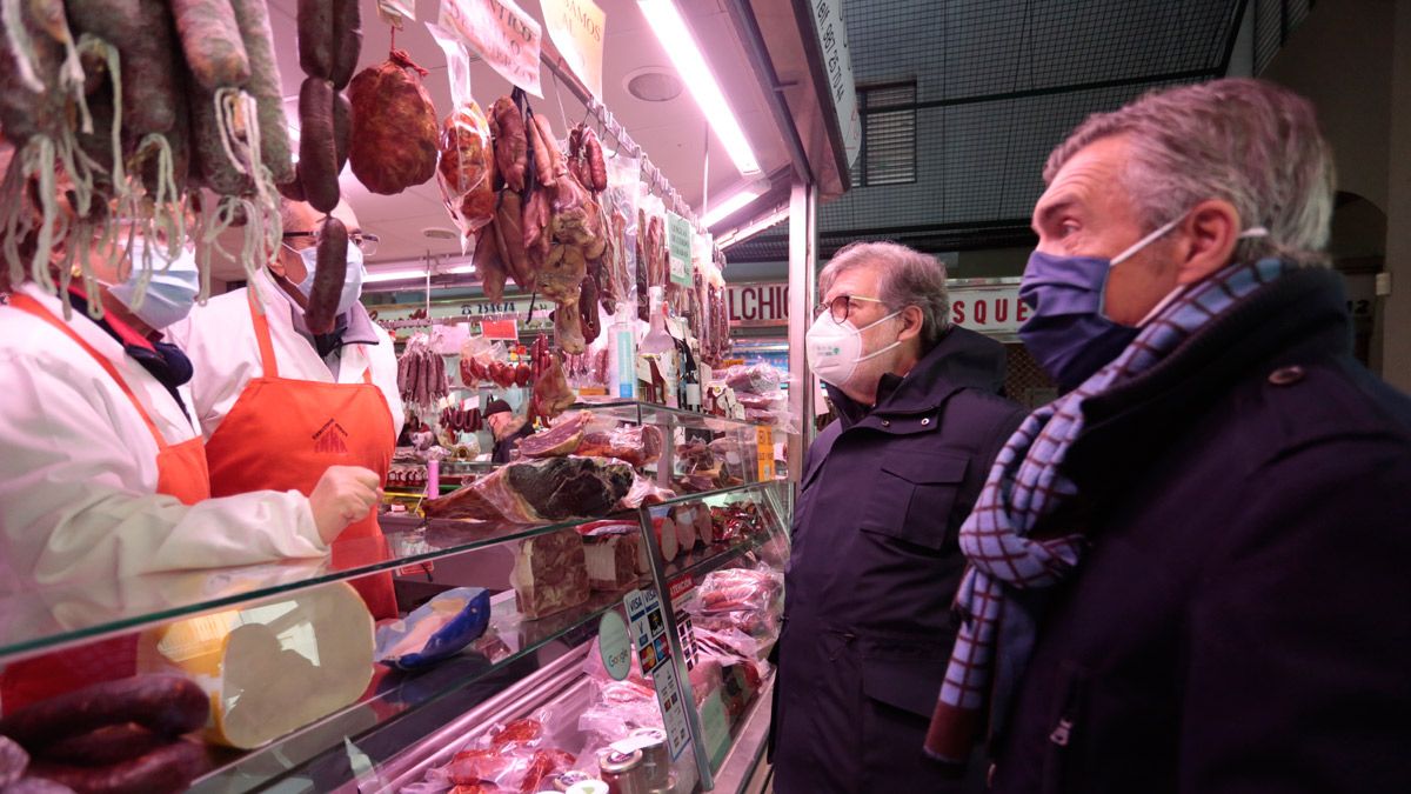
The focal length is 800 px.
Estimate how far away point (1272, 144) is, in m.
0.625
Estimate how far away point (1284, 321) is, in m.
0.574
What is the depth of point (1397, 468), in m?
0.498
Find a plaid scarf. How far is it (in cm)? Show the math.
Location: (1036, 500)
Edge pixels: (925, 751), (1226, 267)
Apparent size = sqrt((1226 - 925)^2 + (751 - 267)^2) = 570 px
Actual size ≈ 50.9 cm
Depth = focal length * actual size / apparent size = 800 * 50.9 / 570 = 71.4 cm
